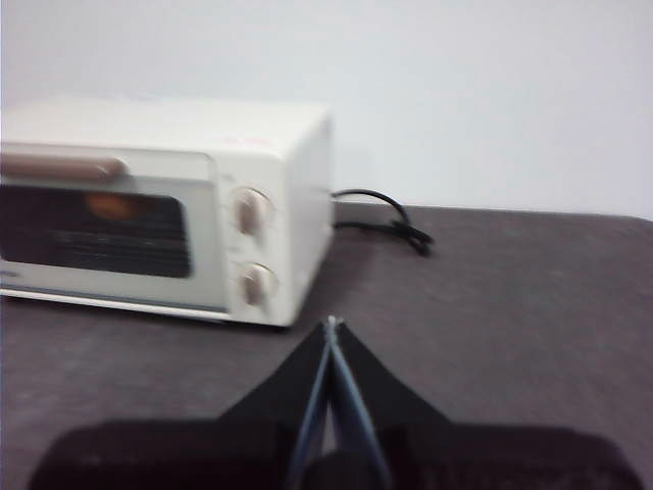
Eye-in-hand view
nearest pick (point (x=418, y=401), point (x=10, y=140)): point (x=418, y=401)
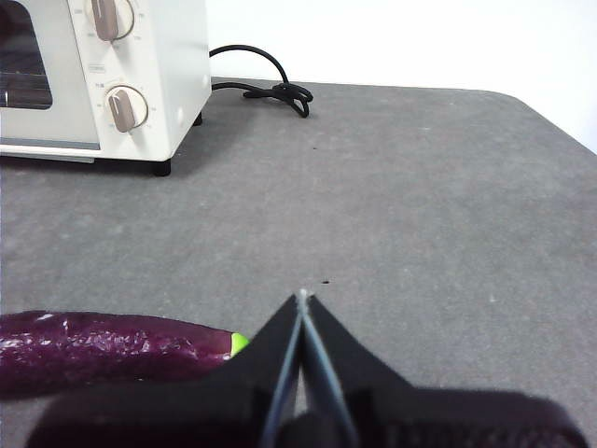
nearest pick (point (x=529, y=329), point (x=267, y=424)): point (x=267, y=424)
